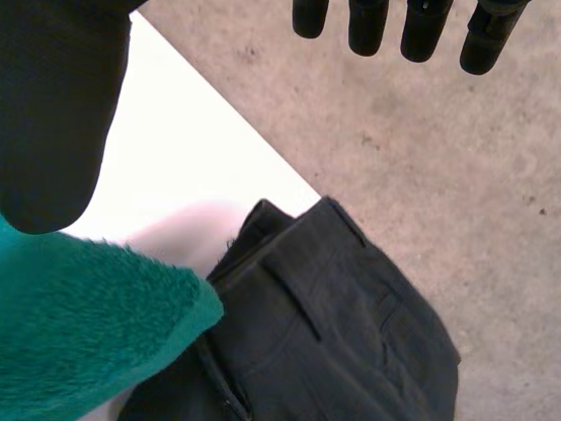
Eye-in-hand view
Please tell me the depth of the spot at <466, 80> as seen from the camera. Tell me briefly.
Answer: The spot at <466, 80> is at a depth of 49.1 cm.
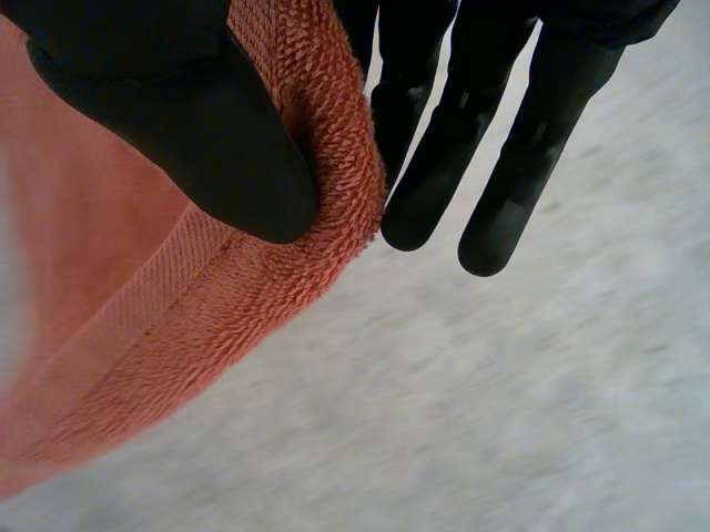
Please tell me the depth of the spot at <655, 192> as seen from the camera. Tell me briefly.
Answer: The spot at <655, 192> is at a depth of 68.2 cm.
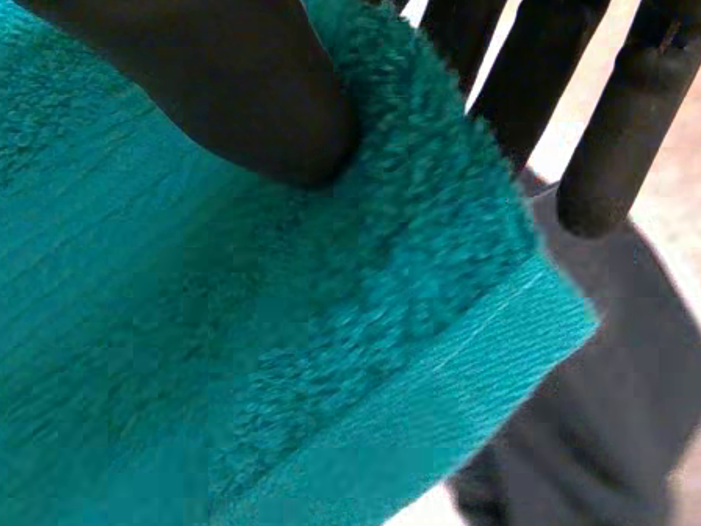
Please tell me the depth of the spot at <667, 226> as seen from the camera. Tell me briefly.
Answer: The spot at <667, 226> is at a depth of 63.8 cm.
